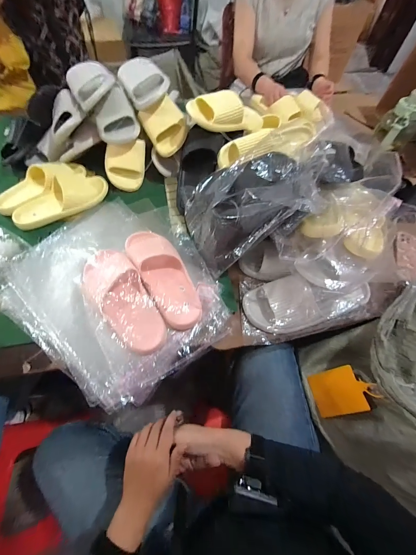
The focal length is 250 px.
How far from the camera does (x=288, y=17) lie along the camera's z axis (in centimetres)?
92.7

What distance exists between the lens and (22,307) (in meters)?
0.512

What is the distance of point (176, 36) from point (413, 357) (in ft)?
7.491

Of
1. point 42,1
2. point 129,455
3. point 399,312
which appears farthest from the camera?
point 42,1

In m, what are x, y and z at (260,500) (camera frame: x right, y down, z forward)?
(0.077, 0.327, 0.363)

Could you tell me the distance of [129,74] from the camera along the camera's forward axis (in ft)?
2.030

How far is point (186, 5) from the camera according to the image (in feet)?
5.244

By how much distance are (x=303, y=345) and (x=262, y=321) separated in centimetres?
13.8

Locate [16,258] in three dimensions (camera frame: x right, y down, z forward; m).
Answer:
(-0.424, -0.042, 0.546)

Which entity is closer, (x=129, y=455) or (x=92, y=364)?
(x=129, y=455)

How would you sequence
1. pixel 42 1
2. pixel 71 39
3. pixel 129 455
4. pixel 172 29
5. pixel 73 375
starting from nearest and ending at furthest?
pixel 129 455, pixel 73 375, pixel 42 1, pixel 71 39, pixel 172 29

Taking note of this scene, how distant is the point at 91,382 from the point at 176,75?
1.356 m

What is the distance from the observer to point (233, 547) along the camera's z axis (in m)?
0.339

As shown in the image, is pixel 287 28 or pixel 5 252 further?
pixel 287 28

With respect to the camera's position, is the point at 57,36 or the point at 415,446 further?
the point at 57,36

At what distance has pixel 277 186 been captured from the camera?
0.479 meters

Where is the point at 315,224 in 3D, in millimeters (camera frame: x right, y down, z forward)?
(204, -101, 469)

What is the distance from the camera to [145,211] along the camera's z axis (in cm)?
65.2

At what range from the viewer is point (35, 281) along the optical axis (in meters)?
0.531

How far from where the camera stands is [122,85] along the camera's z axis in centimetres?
62.5

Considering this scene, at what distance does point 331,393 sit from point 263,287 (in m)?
0.266

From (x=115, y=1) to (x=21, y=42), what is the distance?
125.7 centimetres

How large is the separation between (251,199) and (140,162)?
378 millimetres
